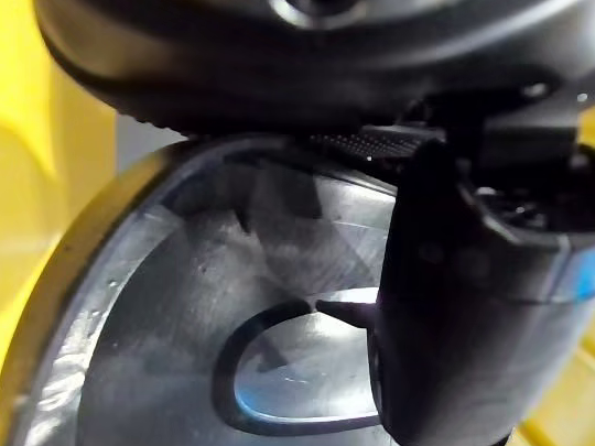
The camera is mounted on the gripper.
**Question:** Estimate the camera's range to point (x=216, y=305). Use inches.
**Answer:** 3

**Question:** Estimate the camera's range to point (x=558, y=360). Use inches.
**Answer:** 2

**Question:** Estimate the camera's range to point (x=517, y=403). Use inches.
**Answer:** 2

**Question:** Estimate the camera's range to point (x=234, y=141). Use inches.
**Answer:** 3

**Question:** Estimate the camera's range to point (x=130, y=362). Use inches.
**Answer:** 3

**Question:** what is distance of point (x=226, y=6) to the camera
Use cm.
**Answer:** 4

